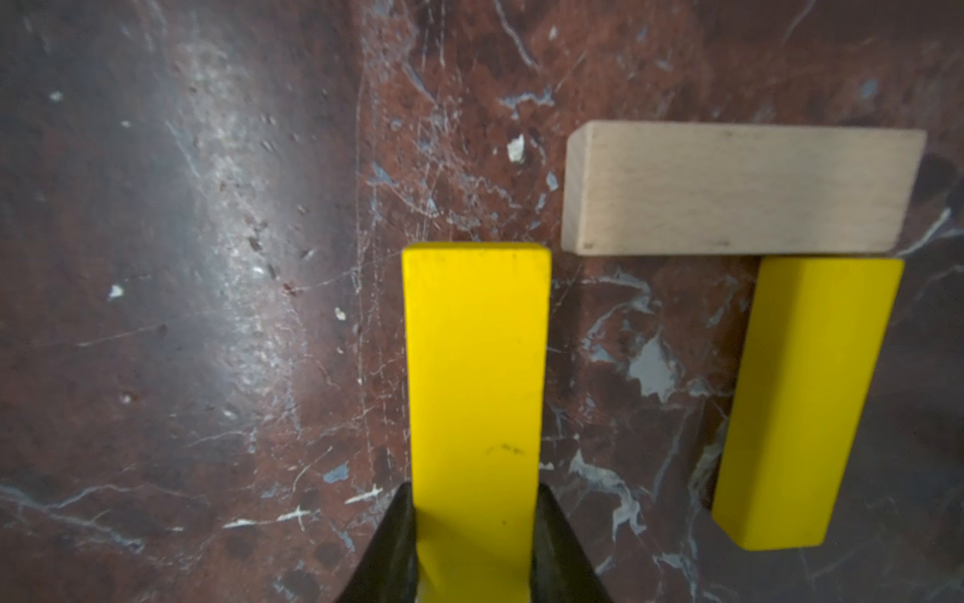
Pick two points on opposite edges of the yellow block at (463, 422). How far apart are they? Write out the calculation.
True size: about 2.9 cm
Edges: (409, 422), (541, 422)
Size in the image = 541 - 409 = 132 px
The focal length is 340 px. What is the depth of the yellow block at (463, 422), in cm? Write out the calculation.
Depth = focal length * true size / size in the image = 340 * 2.9 / 132 = 7.5 cm
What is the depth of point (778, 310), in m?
0.098
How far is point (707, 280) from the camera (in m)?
0.105
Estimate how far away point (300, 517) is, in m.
0.112
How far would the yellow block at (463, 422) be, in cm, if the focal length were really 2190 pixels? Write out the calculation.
Depth = focal length * true size / size in the image = 2190 * 2.9 / 132 = 48.1 cm
